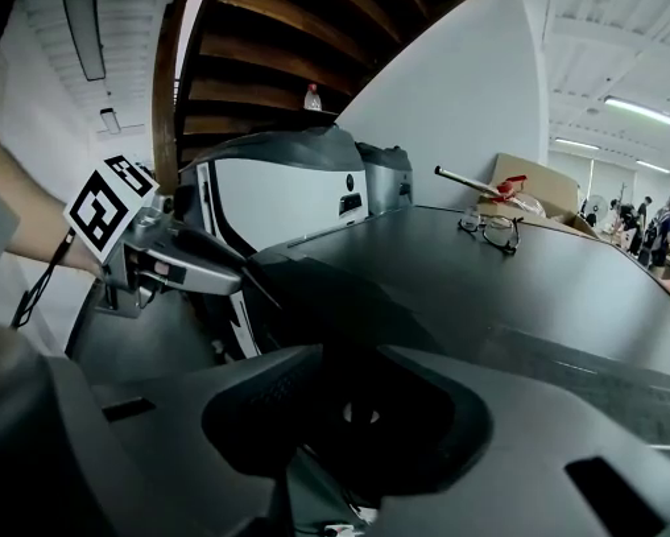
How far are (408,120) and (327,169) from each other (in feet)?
3.885

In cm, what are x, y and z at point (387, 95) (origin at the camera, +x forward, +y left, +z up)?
(113.4, -37.0, 129.5)

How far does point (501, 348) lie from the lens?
10.3cm

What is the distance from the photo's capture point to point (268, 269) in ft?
0.609

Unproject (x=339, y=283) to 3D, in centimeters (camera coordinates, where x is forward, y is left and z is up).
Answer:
(16.4, -0.4, -1.2)

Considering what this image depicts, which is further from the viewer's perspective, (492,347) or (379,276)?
(379,276)

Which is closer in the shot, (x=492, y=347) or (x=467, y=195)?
(x=492, y=347)

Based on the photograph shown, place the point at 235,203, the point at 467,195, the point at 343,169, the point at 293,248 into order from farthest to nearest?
the point at 467,195 > the point at 343,169 > the point at 235,203 > the point at 293,248

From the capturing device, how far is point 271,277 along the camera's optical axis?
173 mm

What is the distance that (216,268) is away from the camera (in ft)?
0.649

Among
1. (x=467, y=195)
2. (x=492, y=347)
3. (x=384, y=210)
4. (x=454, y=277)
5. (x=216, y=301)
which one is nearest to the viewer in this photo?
(x=492, y=347)

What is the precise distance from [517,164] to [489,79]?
0.592 metres

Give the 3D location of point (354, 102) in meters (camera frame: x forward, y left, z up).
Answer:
(1.299, -0.131, 1.361)

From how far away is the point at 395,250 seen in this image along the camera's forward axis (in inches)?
8.54

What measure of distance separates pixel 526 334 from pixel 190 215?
866 mm

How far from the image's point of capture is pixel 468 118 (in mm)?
908

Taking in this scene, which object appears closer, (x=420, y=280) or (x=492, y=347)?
(x=492, y=347)

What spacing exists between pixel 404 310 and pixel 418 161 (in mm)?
1486

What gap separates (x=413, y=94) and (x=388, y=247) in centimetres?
152.5

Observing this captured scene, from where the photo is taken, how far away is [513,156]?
837 mm

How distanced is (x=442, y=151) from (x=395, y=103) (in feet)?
1.695

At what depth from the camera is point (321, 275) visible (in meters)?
0.176

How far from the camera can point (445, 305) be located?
0.445ft
